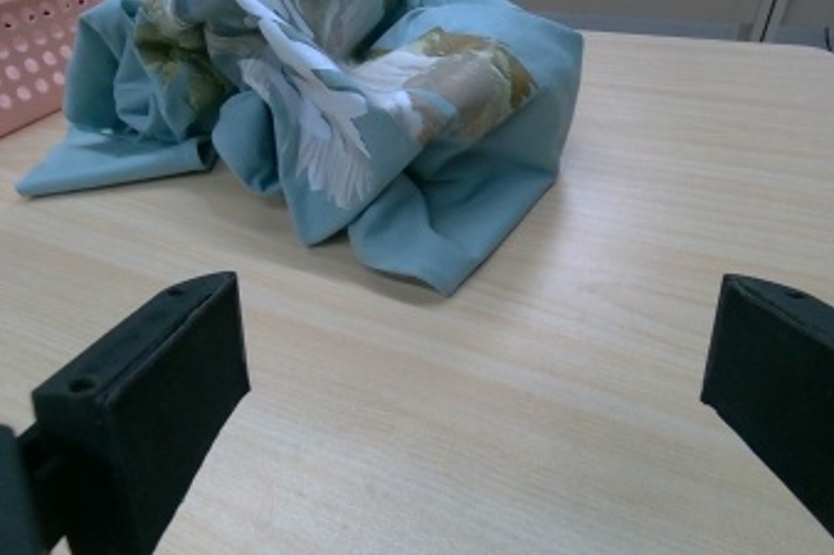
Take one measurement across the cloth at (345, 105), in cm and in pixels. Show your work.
True span ~ 28.3 cm
Edge pixels: (77, 42), (559, 155)
Apparent span = sqrt((559 - 77)**2 + (155 - 42)**2) = 495 px
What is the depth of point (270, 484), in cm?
17.5
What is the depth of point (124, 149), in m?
0.34
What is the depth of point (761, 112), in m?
0.35
